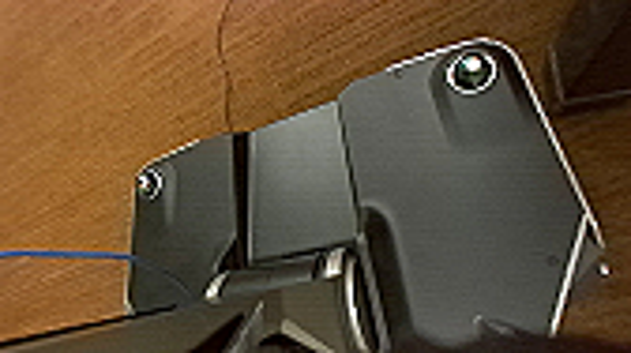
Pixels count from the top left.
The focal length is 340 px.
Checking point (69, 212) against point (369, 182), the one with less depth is point (369, 182).
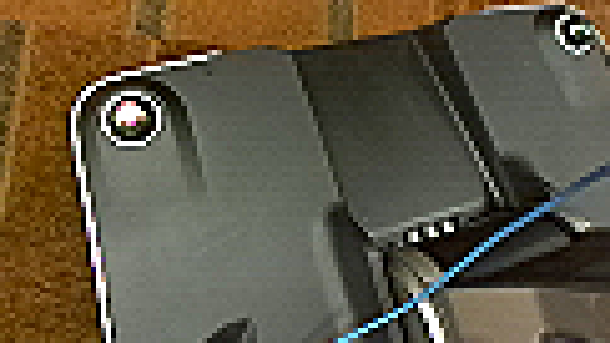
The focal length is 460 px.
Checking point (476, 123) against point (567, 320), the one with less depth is point (567, 320).
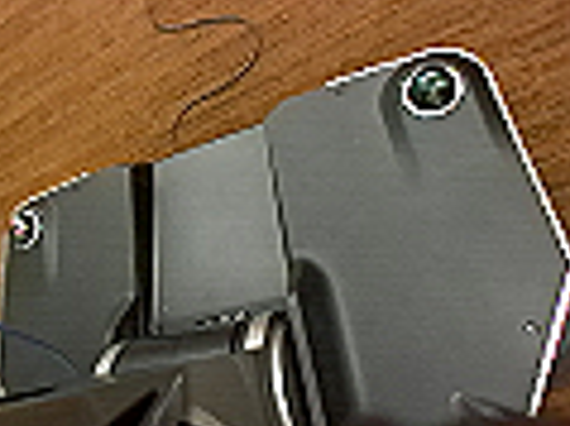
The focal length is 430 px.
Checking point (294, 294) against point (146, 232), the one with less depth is point (294, 294).
